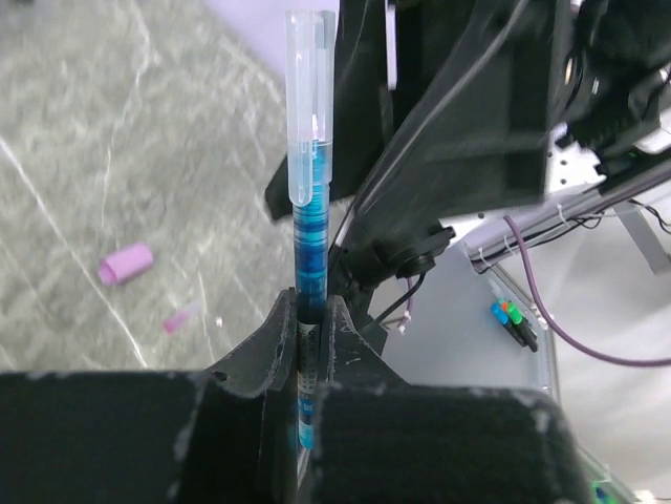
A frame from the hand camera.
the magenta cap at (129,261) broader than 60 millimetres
No
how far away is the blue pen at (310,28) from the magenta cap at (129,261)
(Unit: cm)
32.6 centimetres
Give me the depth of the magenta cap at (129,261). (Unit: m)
0.358 metres
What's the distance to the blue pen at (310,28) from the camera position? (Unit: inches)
3.5 inches
